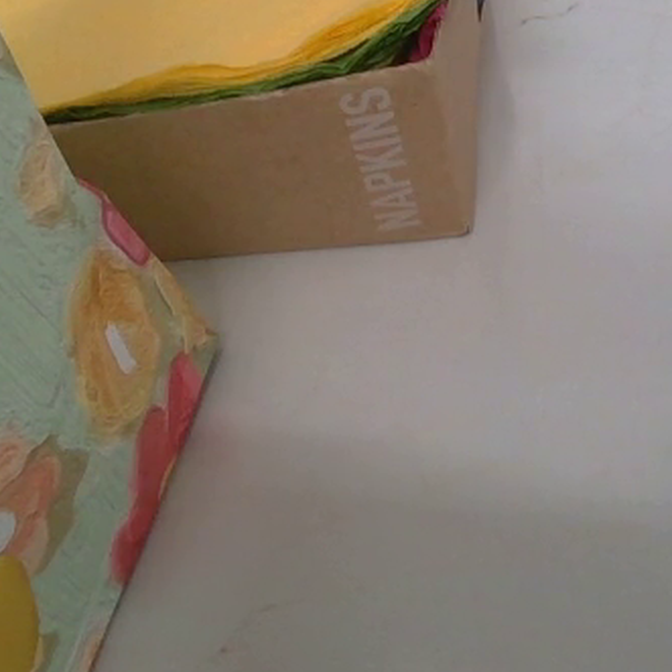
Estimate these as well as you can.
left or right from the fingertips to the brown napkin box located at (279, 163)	left
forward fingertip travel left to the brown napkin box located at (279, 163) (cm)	13.5
